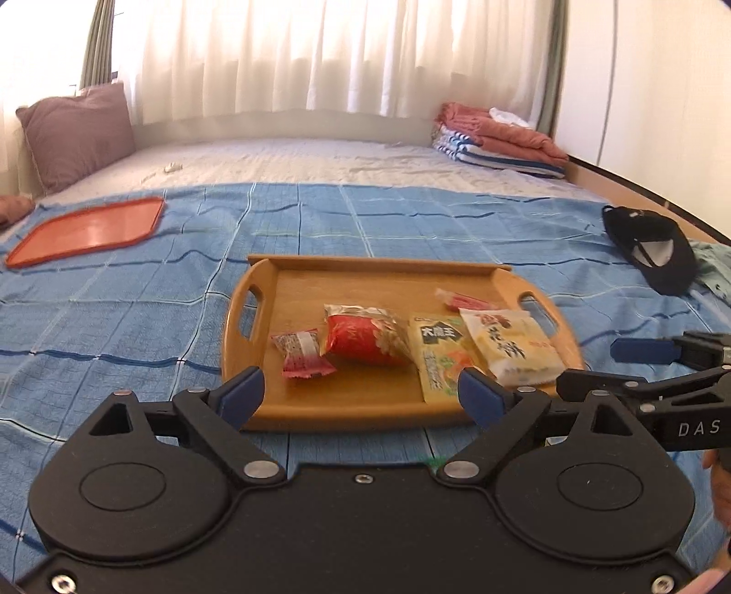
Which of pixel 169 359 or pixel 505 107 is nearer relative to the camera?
pixel 169 359

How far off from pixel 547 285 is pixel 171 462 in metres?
0.53

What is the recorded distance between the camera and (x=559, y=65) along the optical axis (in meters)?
1.26

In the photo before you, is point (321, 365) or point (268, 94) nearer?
point (321, 365)

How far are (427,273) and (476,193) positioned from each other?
537 mm

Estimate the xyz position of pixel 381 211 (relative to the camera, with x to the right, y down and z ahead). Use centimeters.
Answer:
(3.4, -15.4, 67.1)

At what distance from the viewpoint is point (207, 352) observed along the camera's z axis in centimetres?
29.2

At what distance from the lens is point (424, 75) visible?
138.2cm

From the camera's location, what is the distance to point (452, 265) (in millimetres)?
456

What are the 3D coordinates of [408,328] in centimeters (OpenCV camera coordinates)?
(4.5, 4.1, 34.9)

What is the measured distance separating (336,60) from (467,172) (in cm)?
78.4

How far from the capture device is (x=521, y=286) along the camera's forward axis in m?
0.41

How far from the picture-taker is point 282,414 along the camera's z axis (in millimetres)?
226

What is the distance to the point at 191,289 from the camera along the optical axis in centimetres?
37.5

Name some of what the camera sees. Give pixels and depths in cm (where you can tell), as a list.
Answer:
- black cap (654, 247): 61.5 cm
- red packet (366, 341): 28.2 cm
- wooden tray (366, 402)
- pale biscuit pack (514, 345): 30.1 cm
- small pink snack (302, 354): 27.6 cm
- small red wrapper (464, 299): 39.6 cm

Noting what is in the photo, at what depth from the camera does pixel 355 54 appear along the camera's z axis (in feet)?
4.14

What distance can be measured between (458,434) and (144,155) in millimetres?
1528

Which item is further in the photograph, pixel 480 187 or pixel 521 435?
pixel 480 187
